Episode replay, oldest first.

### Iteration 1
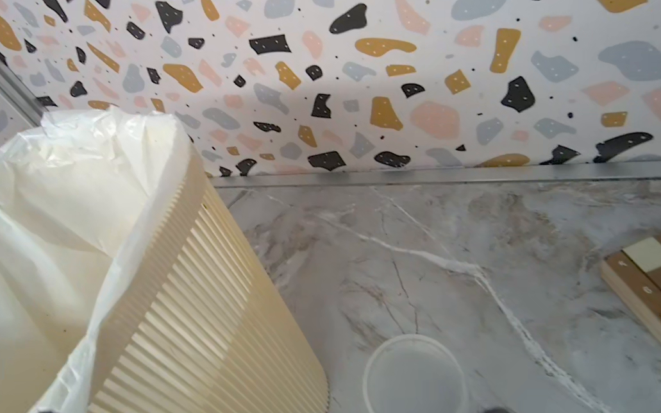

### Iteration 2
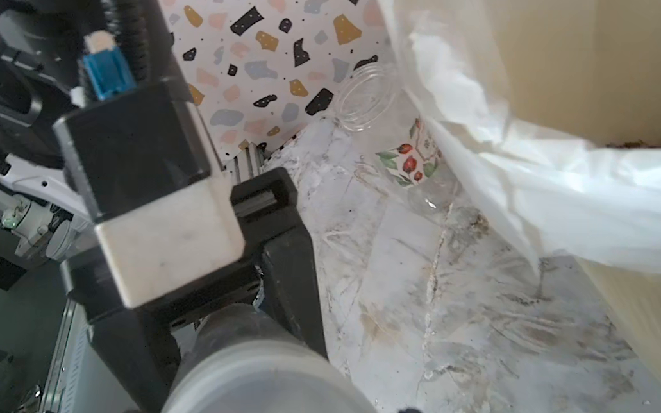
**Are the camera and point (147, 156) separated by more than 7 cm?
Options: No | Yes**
Yes

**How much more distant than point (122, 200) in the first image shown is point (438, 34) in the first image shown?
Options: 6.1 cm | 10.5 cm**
10.5 cm

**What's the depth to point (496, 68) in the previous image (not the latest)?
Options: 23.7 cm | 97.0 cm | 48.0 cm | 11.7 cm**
48.0 cm

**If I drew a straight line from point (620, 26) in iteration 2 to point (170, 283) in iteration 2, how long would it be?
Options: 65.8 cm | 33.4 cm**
33.4 cm

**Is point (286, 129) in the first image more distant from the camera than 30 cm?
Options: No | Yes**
Yes

